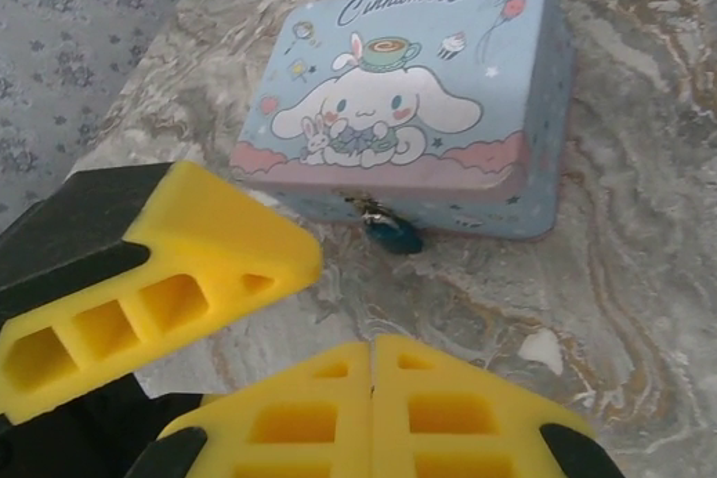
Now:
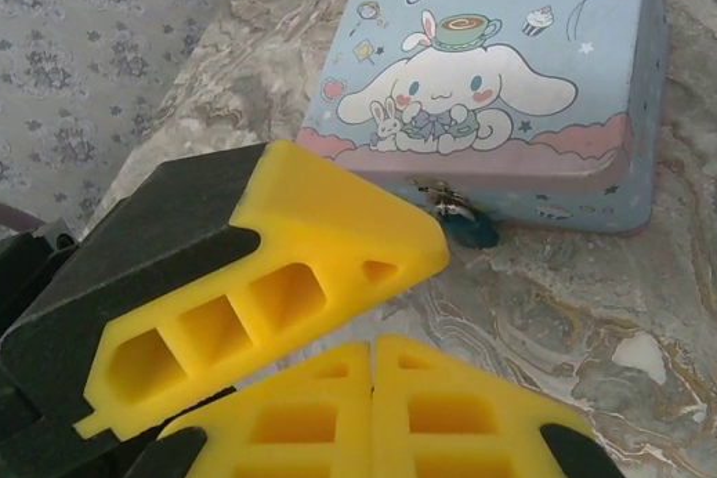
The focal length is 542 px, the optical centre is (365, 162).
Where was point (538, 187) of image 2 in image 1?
[448, 198]
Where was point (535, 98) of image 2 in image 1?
[447, 117]
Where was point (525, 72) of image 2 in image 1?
[439, 93]
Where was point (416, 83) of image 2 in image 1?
[343, 101]
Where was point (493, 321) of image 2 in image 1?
[416, 322]
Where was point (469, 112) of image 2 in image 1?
[389, 129]
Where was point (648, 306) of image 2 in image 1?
[550, 304]
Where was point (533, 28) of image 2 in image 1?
[448, 52]
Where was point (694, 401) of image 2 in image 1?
[585, 388]
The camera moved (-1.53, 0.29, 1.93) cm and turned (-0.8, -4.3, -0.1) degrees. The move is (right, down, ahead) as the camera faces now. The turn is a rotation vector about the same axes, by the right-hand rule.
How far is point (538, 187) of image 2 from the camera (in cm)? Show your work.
Match in image 1: (448, 198)
Lens distortion: small
With the camera's turn undone = (448, 198) rotated by (0.8, 4.3, 0.1) degrees = (490, 191)
Disparity in x = 490 - 538 = -48 px
Pixels from centre = 490 - 365 = 125 px
Depth = (focal length * move right - pixels from centre * move ahead) / disparity = (542 * (-1.53) - 125 * 1.93) / (-48) = (-829.26 - 241.25) / (-48) = -1070.51 / (-48) = 22.3 cm
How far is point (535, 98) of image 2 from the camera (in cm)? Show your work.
Match in image 1: (447, 117)
Lens distortion: small
With the camera's turn undone = (447, 117) rotated by (0.8, 4.3, 0.1) degrees = (489, 109)
Disparity in x = 489 - 535 = -46 px
Pixels from centre = 489 - 365 = 124 px
Depth = (focal length * move right - pixels from centre * move ahead) / disparity = (542 * (-1.53) - 124 * 1.93) / (-46) = (-829.26 - 239.32) / (-46) = -1068.58 / (-46) = 23.2 cm
